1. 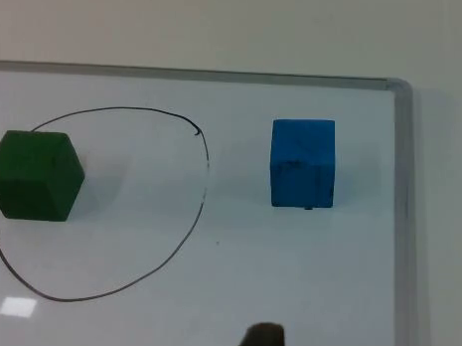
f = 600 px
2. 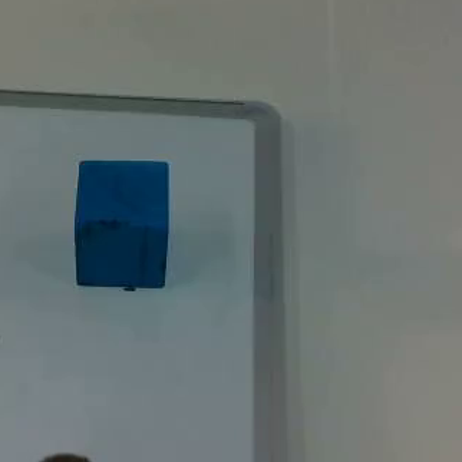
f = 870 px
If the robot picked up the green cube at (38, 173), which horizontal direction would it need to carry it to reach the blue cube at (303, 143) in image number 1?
Right.

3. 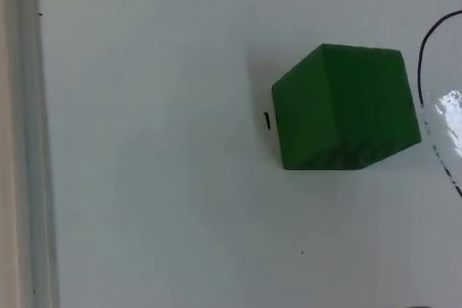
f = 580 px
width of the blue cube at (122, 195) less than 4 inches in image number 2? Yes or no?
Yes.

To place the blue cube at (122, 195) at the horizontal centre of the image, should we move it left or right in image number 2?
Right.

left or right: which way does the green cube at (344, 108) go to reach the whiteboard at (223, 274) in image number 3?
Left.

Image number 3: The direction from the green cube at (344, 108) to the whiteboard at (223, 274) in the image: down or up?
Down.

